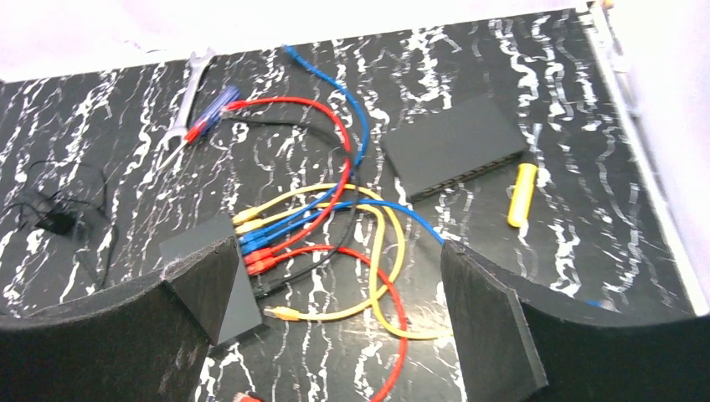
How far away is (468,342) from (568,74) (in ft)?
1.749

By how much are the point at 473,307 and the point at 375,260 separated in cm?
27.0

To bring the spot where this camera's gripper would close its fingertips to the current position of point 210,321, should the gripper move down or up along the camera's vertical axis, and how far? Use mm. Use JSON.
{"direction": "down", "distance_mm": 22}

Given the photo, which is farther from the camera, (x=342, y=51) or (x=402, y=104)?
(x=342, y=51)

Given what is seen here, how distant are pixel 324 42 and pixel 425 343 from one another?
50.9 cm

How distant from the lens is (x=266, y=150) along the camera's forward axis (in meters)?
0.543

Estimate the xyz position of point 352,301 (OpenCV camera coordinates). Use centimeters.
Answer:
(-0.4, 11.4, 42.5)

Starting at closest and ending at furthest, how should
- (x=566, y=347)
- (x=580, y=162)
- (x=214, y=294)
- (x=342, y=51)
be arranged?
(x=566, y=347) → (x=214, y=294) → (x=580, y=162) → (x=342, y=51)

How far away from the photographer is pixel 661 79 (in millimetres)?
454

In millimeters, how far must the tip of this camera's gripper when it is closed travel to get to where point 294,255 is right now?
324

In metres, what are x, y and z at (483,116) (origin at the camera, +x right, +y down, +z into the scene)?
(0.168, -0.115, 0.475)

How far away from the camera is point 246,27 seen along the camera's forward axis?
2.055 ft

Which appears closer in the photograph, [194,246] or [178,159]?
[194,246]

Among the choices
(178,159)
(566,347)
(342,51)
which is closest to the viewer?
(566,347)

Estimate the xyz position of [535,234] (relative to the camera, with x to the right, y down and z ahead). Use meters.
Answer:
(0.211, 0.034, 0.424)

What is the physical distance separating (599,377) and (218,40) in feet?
2.421

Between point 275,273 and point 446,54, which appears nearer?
point 275,273

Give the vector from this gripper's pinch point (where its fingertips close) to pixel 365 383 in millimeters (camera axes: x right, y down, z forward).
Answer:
(18, 172, 236)

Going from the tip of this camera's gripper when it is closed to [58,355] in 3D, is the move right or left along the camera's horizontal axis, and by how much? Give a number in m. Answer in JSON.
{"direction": "left", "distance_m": 0.041}

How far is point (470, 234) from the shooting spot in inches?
17.19

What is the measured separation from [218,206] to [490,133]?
0.381m

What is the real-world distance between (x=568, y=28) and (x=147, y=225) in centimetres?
69.6

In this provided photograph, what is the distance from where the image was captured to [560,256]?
0.408 m

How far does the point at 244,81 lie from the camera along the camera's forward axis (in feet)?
2.023

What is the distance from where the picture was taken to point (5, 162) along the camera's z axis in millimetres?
624

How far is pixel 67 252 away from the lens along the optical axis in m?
0.522

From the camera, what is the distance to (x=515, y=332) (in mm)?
81
